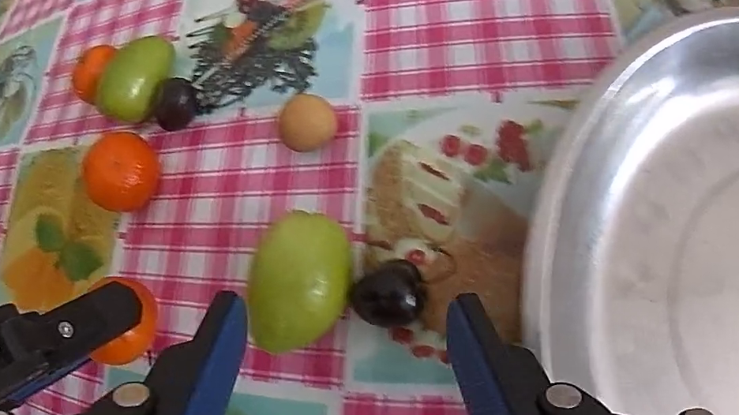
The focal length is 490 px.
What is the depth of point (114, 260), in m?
0.233
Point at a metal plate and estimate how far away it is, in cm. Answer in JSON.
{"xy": [694, 257], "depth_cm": 15.1}
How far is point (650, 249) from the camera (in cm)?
15.8
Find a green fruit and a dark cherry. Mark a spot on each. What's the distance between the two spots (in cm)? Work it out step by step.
Green fruit: at (299, 271), depth ≈ 16.3 cm
Dark cherry: at (387, 296), depth ≈ 16.3 cm
Gap in the image plane ≈ 3.1 cm
Depth gap = 16.3 - 16.3 = 0.0 cm
Straight-line distance = √(gap in the image plane² + depth gap²) = √(3.1² + 0.0²) = 3.1 cm
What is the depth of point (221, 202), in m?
0.226
